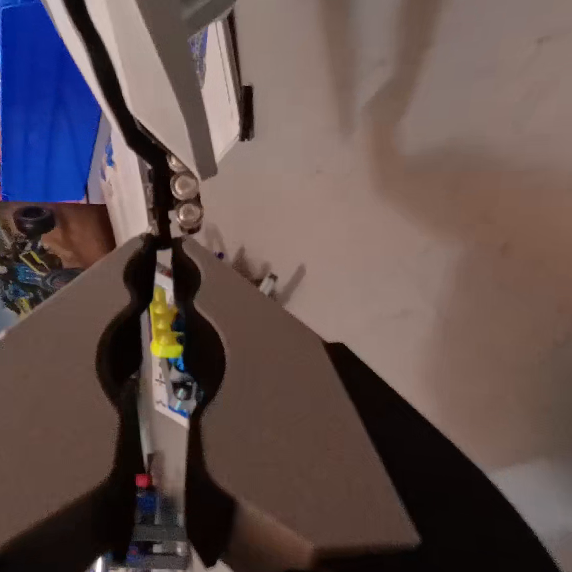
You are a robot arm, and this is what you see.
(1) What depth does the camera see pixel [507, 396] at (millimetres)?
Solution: 133 millimetres.
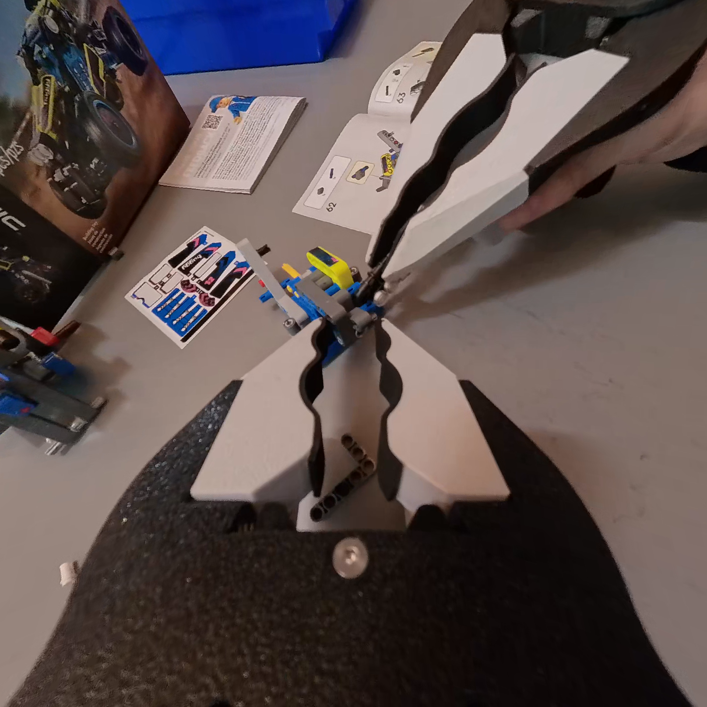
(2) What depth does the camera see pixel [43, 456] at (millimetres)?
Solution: 181 millimetres.
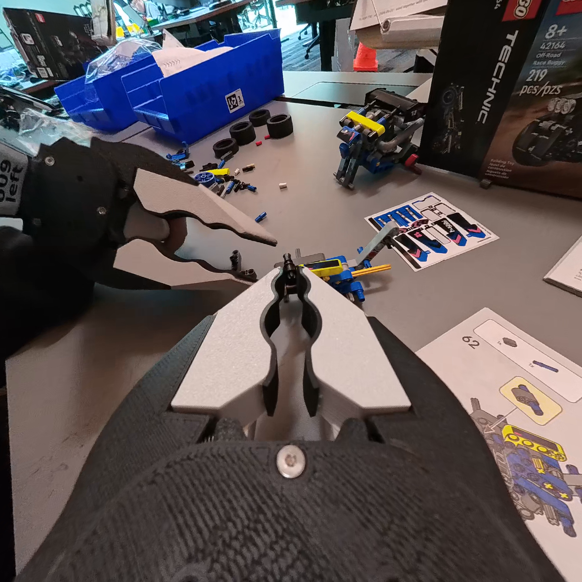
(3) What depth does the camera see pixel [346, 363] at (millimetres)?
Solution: 75 millimetres.
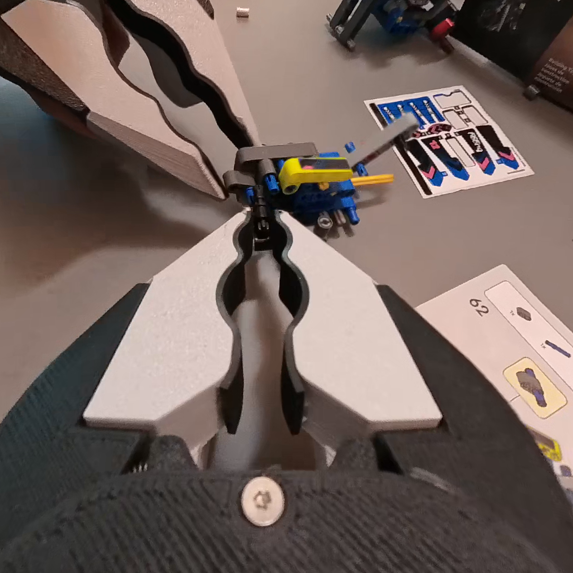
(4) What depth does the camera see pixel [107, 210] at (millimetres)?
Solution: 185 millimetres.
